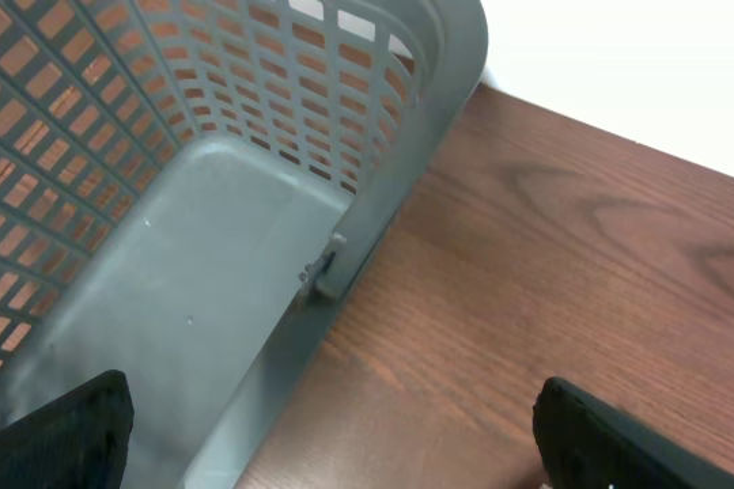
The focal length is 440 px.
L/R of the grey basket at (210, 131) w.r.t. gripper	Left.
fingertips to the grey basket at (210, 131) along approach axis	0.389 m.
